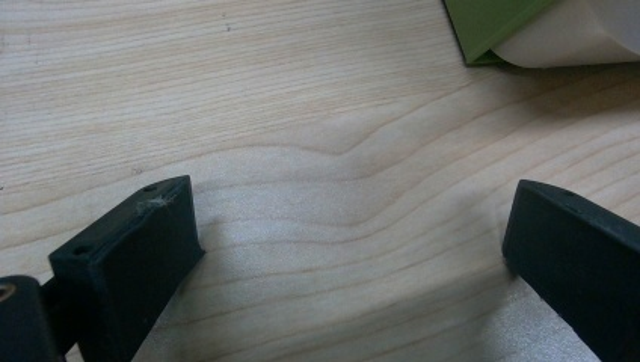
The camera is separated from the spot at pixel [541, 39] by 0.097 meters.
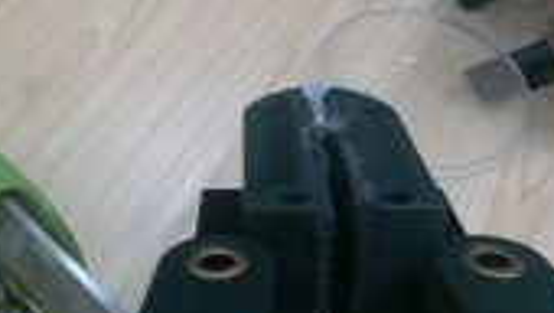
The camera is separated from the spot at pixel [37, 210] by 0.156 meters.
